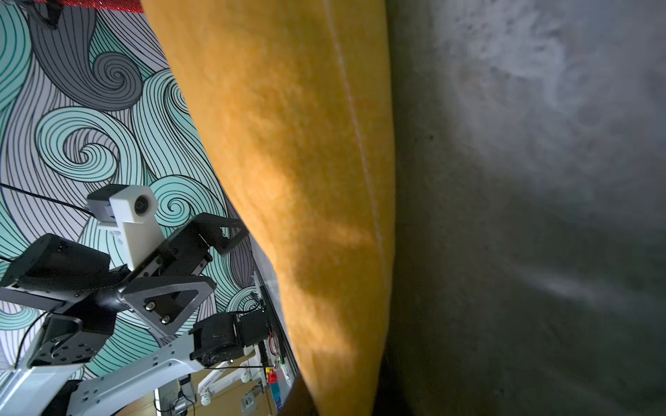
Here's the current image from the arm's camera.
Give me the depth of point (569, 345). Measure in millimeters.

~47 millimeters

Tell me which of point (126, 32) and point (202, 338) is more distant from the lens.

Point (126, 32)

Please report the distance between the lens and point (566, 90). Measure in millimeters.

~39 millimeters

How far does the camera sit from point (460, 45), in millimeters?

~50 millimeters

